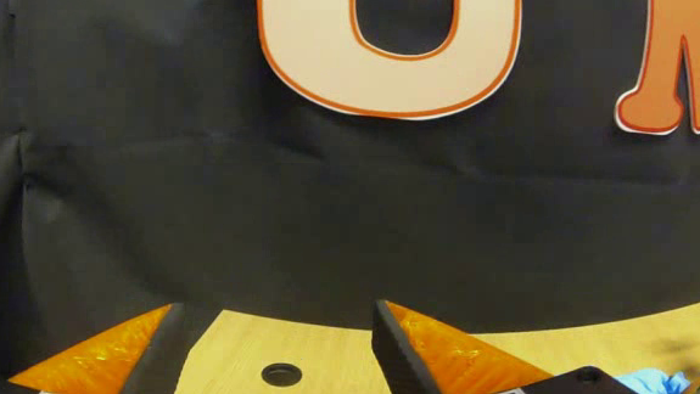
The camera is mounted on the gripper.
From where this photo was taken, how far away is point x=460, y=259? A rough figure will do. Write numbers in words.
twenty-one inches
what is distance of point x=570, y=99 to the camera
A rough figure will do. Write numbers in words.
fifteen inches
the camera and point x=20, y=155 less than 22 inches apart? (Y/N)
Y
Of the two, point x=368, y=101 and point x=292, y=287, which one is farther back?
point x=292, y=287
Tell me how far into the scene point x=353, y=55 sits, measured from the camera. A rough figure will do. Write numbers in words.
sixteen inches
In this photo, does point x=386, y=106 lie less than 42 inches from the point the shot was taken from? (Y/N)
Y
